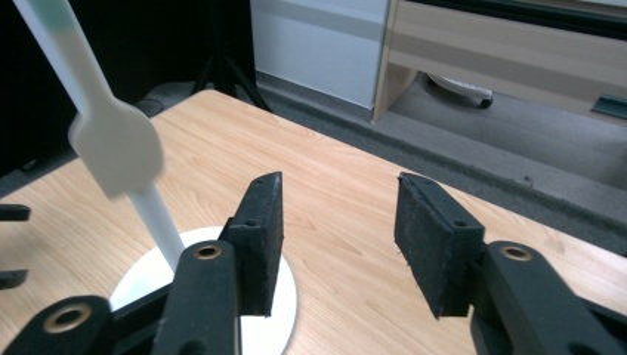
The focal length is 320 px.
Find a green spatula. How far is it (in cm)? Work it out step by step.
Position in the image: (114, 139)
Edges: (75, 147), (132, 108)
Apparent span = sqrt((132 - 75)^2 + (147 - 108)^2) = 69 px
Actual span: about 3.7 cm
Depth = focal length * actual span / apparent span = 320 * 3.7 / 69 = 17.2 cm
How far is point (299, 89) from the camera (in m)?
1.814
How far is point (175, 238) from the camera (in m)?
0.264
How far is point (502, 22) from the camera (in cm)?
113.7
